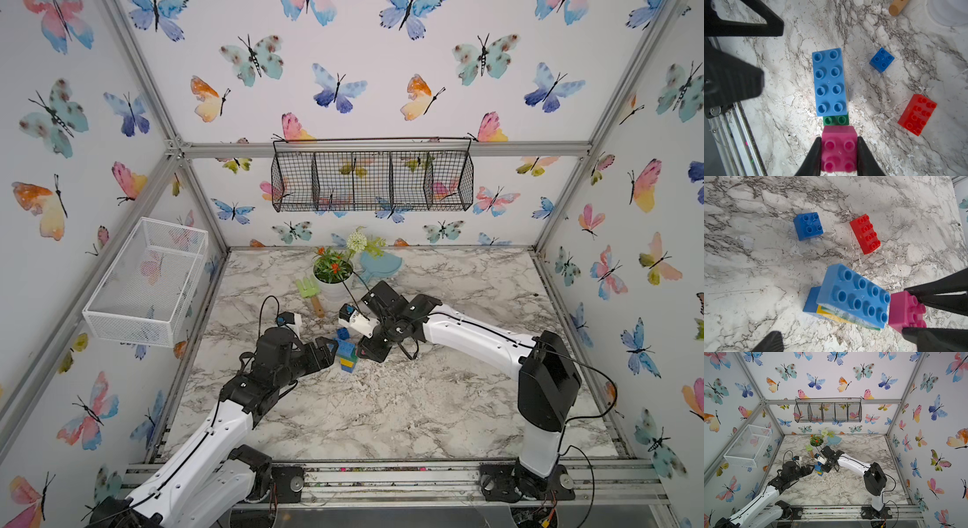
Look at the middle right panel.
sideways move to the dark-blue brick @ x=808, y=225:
Left 0.06 m.
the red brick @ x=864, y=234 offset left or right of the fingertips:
Right 0.03 m.
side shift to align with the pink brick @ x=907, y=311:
Right 0.05 m.
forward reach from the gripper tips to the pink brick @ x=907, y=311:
0.04 m.
